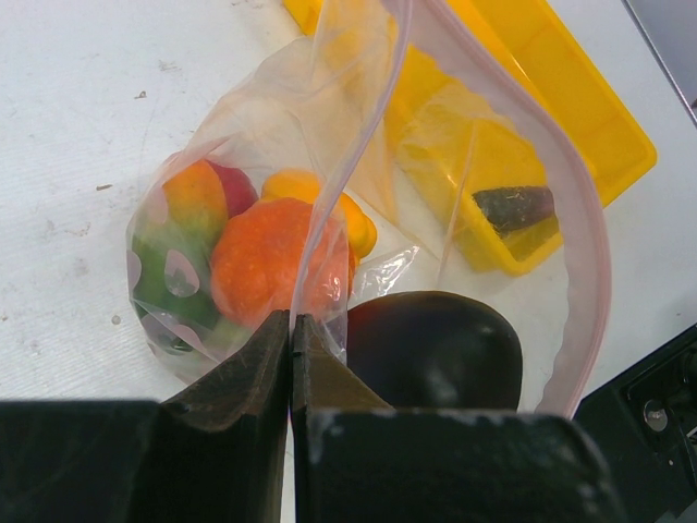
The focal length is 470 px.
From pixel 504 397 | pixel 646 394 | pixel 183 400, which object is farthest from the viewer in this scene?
pixel 646 394

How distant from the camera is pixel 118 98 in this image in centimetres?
39.2

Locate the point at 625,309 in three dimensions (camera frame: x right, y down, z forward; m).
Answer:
(0.299, 0.053, 0.532)

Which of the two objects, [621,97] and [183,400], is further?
[621,97]

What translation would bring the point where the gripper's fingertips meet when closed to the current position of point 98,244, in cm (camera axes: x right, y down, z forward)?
(-18.0, -3.2, 20.8)

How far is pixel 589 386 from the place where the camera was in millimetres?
490

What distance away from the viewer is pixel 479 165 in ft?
1.571

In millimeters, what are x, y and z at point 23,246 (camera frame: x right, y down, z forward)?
(-247, -11, 337)

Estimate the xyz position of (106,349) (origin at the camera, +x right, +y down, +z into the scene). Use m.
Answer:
(-0.183, 0.066, 0.340)

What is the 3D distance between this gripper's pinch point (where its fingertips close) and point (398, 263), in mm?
305

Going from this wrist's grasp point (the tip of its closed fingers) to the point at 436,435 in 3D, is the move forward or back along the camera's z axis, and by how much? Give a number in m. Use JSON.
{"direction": "back", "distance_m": 0.116}

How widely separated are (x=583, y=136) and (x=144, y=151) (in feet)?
1.546

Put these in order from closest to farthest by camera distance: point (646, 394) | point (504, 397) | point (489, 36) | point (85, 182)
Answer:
point (504, 397) < point (85, 182) < point (646, 394) < point (489, 36)

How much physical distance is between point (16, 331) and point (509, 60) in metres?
0.568

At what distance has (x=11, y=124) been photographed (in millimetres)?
355

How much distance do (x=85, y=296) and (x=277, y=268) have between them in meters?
0.202

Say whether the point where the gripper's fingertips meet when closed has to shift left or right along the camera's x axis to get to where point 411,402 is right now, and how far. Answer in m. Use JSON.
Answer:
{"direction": "right", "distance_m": 0.041}

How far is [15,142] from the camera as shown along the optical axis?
1.159 ft

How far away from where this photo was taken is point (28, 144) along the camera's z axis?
356mm

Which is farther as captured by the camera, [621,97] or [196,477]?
[621,97]

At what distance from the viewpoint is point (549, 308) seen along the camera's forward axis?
49.6 cm

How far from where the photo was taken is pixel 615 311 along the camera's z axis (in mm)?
527

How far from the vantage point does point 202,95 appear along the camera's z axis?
420mm

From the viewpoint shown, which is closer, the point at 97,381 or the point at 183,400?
the point at 183,400

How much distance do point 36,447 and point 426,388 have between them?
162mm

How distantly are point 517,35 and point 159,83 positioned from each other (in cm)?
39.9

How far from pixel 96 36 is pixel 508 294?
17.87 inches
